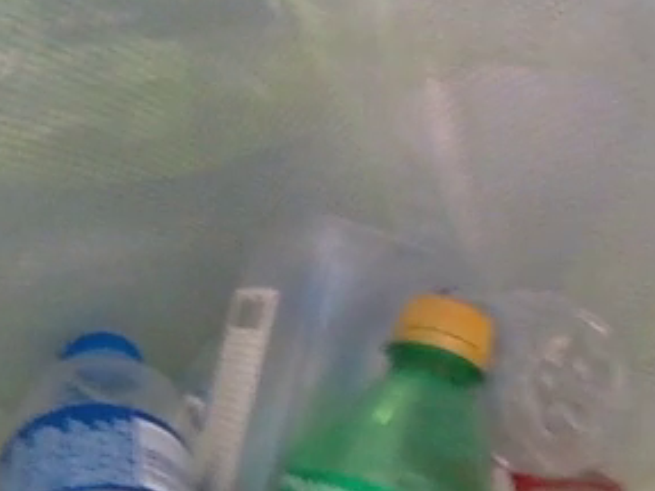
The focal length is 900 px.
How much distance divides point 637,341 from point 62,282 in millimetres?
196

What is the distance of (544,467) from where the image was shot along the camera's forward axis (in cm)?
30.2

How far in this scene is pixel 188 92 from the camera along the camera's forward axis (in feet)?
0.977

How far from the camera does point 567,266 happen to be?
0.961 ft

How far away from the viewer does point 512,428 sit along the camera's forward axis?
0.299 m

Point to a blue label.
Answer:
(81,455)

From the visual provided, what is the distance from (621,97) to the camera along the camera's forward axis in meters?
0.229

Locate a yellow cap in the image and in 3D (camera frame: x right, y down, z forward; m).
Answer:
[446,332], at (0.035, 0.025, 0.260)

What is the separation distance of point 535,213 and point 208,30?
4.53 inches

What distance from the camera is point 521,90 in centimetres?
25.7

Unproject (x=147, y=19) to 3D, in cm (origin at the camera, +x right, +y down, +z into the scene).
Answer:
(-5.0, -6.4, 27.2)

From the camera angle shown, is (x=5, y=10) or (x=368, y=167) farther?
(x=368, y=167)

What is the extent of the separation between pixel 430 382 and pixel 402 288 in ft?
0.162

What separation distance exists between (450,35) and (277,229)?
0.097m

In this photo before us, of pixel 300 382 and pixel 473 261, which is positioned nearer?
pixel 300 382

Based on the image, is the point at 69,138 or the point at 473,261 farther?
the point at 473,261

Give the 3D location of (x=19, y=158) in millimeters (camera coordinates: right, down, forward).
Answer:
(-89, -25, 284)

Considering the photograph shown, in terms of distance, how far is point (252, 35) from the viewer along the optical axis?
10.94 inches

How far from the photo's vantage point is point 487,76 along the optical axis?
10.34 inches
